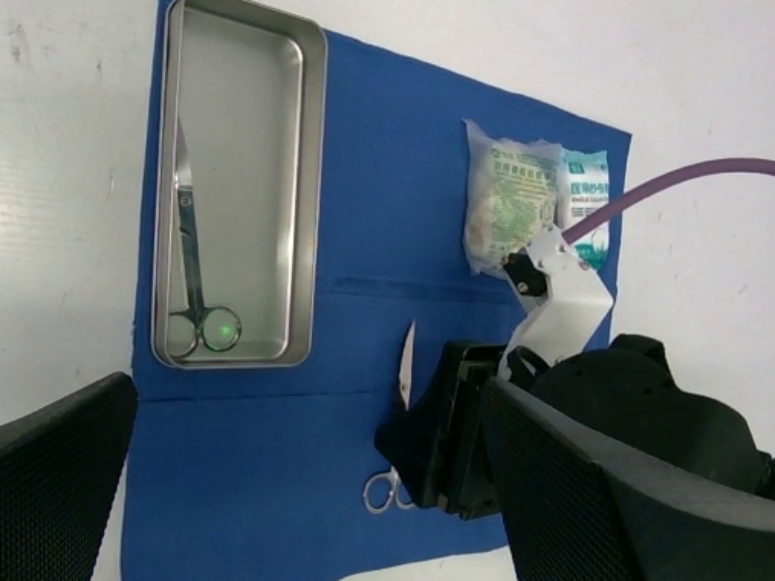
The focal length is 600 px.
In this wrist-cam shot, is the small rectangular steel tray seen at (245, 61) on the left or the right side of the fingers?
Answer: Left, that's it.
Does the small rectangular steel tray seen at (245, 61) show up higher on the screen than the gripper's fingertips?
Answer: Yes.
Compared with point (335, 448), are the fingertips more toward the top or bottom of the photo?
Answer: The fingertips are nearer the top of the photo than point (335, 448).
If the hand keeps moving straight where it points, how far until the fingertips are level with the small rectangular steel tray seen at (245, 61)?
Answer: 25.9 centimetres along the approach axis.
